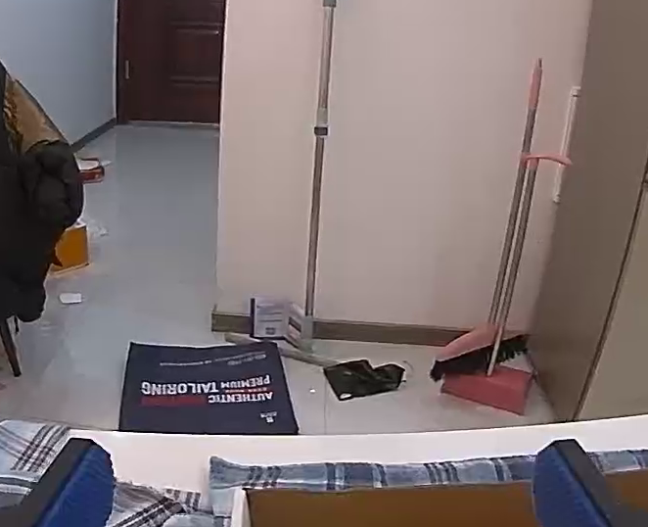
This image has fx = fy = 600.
which is nearer, the spot at (142, 524) or the spot at (140, 214)
a) the spot at (140, 214)
b) the spot at (142, 524)
b)
Quick one: depth of the spot at (335, 507)?
a) 0.8 ft
b) 2.4 ft
c) 1.4 ft
d) 4.2 ft
a)
Hey, which is nearer the camera, the spot at (328, 270) or the spot at (150, 215)?
a) the spot at (150, 215)
b) the spot at (328, 270)
b)
Is the spot at (315, 360) or is the spot at (65, 165) the farther one from the camera?
a) the spot at (65, 165)
b) the spot at (315, 360)
b)
How far would I have to move to get from the spot at (140, 214) to the spot at (335, 507) in a straight line?
a) 4.9 ft
b) 8.3 ft
b)
Now find how far the spot at (65, 165) is from the spot at (328, 270).
a) 4.6 ft
b) 8.0 ft
c) 14.0 ft
d) 2.6 ft
d)
Taking depth into account, what's the distance between the spot at (315, 360) and the spot at (150, 215)?
a) 8.5 ft
b) 2.1 ft
c) 17.1 ft
d) 4.2 ft
d)
